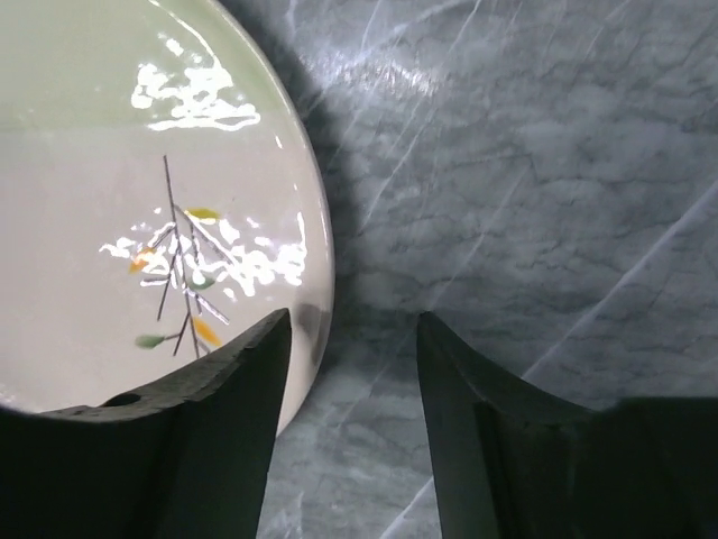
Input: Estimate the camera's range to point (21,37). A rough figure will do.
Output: 6 inches
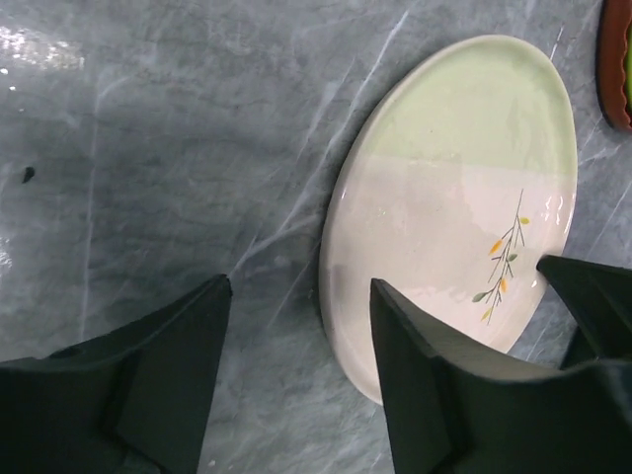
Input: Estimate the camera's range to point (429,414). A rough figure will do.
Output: 3 inches
